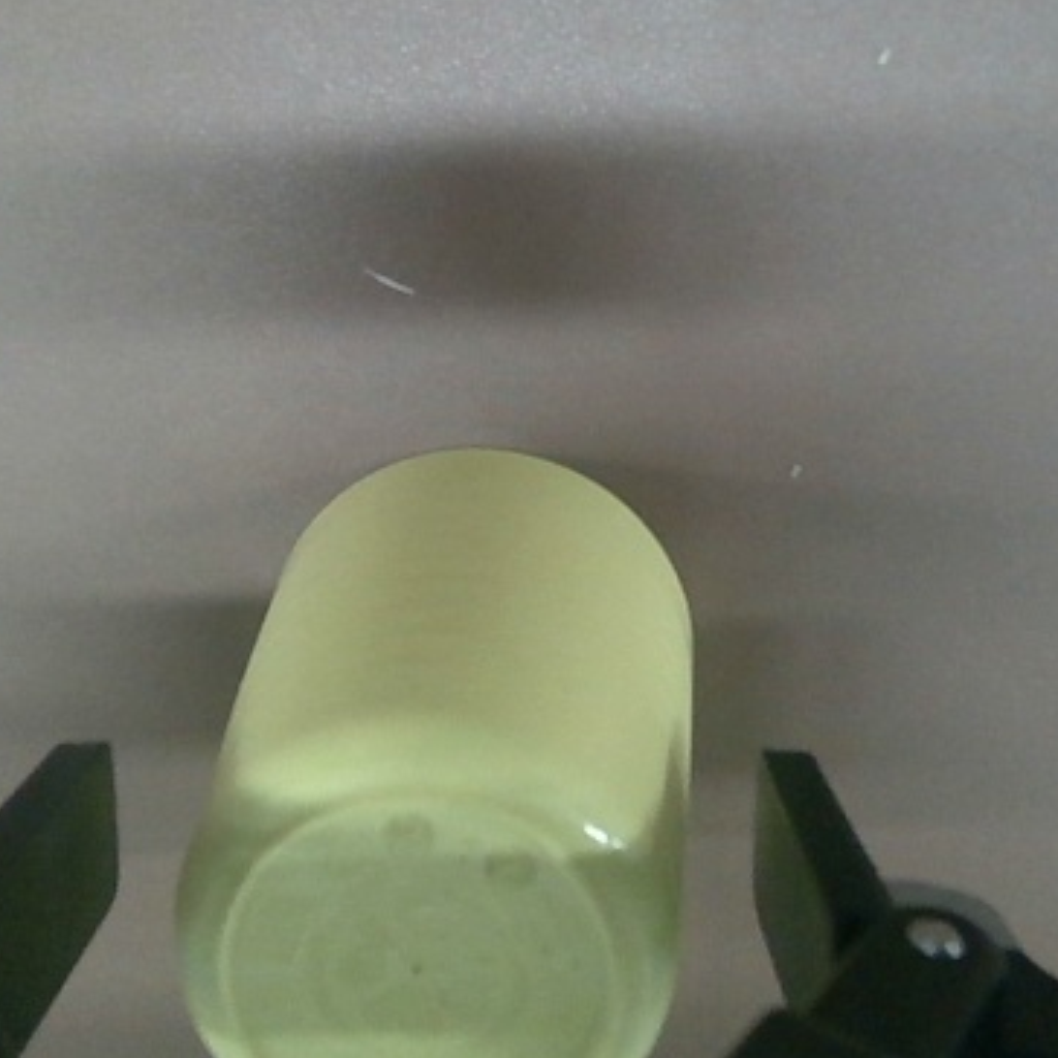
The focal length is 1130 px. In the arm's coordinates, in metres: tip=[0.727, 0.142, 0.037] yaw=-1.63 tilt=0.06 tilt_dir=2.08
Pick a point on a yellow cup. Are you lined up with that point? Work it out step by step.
Yellow cup: at (446, 792)
Spot straight below the gripper: (447, 780)
Error right in the picture ≈ 0.006 m
Error up in the picture ≈ 0.024 m
Picture right, in the arm's axes = (cos(yaw), sin(yaw)) = (cos(-1.63), sin(-1.63)) = (-0.059, -0.998)
Picture up, in the arm's axes = (-sin(yaw), cos(yaw)) = (0.998, -0.059)
Move = error right × picture right + error up × picture up = 0.006 × (-0.059, -0.998) + 0.024 × (0.998, -0.059) = (0.024, -0.007) m
Goal = tip + move = (0.727, 0.142) + (0.024, -0.007) = (0.751, 0.135) m
Length of the move = √(0.024² + (-0.007)²) = 0.025 m
Lined up (within 0.02 m)? 0.025 ≥ 0.02, so no
